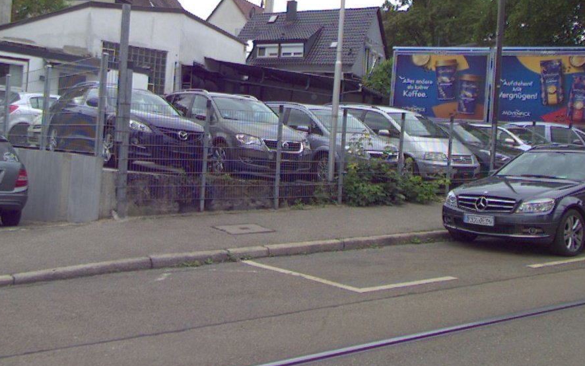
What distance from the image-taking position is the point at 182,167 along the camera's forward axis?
10589mm

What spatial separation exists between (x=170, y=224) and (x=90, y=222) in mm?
1124

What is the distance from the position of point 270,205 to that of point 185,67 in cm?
1459

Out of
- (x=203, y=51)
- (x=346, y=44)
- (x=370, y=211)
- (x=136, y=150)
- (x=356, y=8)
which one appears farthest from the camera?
(x=356, y=8)

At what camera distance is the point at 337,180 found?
488 inches

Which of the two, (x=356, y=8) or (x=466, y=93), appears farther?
(x=356, y=8)

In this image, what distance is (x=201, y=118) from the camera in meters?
10.3

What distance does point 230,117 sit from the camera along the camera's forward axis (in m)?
10.7

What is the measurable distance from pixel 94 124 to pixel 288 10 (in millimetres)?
39717

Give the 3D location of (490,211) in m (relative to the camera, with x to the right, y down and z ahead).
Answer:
(2.61, 0.35, 9.46)

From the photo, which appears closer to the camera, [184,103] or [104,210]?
[104,210]

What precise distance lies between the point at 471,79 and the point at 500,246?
63.6 feet

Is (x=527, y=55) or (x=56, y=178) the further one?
(x=527, y=55)

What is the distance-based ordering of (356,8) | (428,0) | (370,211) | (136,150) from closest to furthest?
(136,150), (370,211), (356,8), (428,0)

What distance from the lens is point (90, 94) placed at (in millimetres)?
9421

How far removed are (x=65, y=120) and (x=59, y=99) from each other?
52 centimetres

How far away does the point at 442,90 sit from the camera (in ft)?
92.8

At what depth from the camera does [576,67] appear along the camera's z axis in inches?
1056

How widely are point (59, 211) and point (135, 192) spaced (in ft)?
4.75

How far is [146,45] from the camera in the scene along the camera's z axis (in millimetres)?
23769

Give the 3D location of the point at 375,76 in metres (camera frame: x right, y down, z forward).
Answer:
(3.48, -4.44, 29.06)

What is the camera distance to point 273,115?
11233mm

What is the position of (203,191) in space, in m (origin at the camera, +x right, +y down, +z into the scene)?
(-1.46, 0.13, 10.53)
